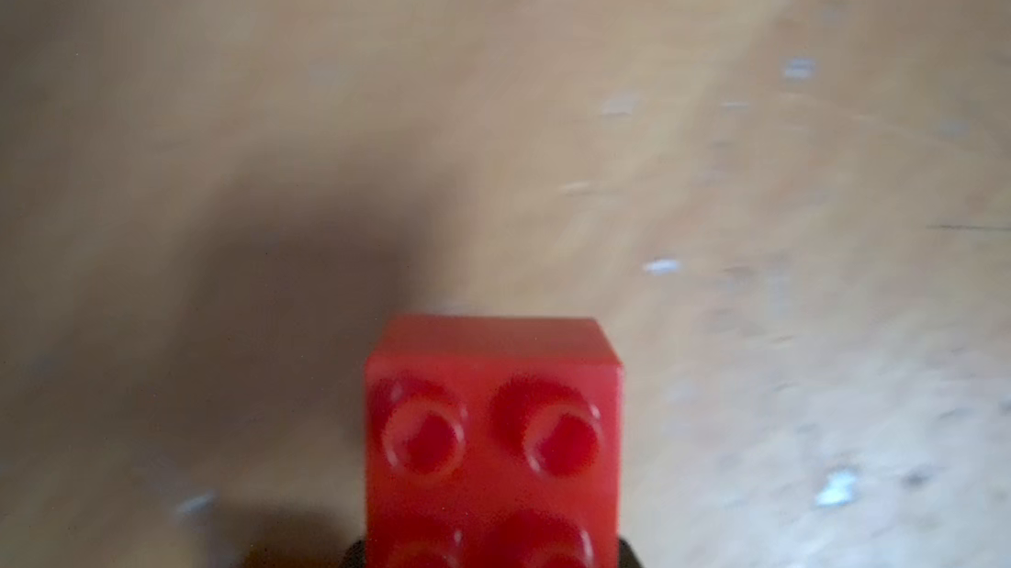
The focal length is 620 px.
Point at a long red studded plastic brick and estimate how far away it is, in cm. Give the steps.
Location: (488, 395)
Edge pixels: (367, 538), (616, 538)
Size in the image = 616 − 367 = 249 px
Physical size ≈ 3.1 cm
Depth = focal length × physical size / size in the image = 620 × 3.1 / 249 = 7.7 cm
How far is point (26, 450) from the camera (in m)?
0.139
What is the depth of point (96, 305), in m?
0.136
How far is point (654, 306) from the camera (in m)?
0.129
